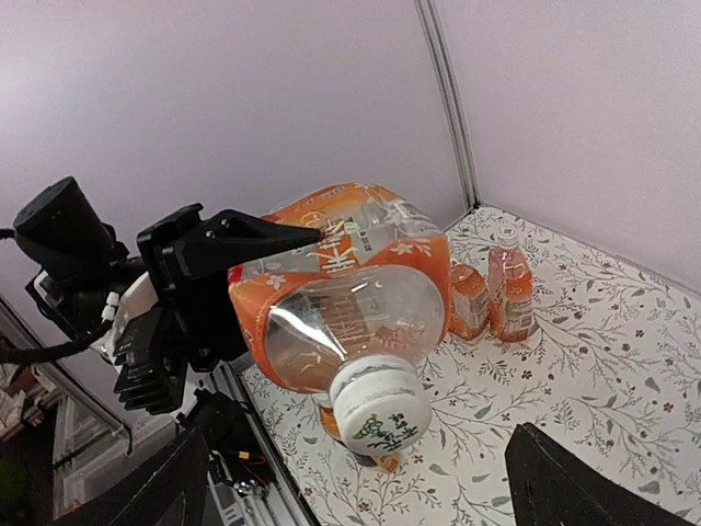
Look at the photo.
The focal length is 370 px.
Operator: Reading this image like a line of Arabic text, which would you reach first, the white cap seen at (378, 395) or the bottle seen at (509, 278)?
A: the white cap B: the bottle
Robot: B
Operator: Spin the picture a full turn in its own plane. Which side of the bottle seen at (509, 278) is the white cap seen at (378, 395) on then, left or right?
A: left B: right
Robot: A
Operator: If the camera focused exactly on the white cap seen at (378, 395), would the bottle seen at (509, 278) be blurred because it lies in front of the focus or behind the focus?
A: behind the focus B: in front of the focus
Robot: A
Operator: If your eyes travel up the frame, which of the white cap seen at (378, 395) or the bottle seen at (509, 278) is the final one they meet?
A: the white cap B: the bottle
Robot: B
